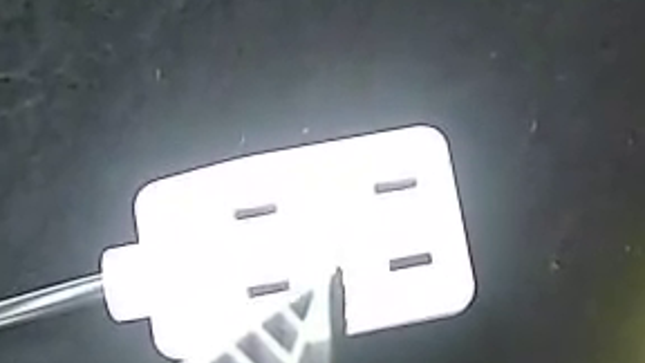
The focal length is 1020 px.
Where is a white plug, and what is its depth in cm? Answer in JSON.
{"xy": [234, 234], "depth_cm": 16.1}
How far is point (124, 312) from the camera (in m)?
0.168
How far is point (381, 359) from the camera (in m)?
0.176
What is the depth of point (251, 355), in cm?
10.9
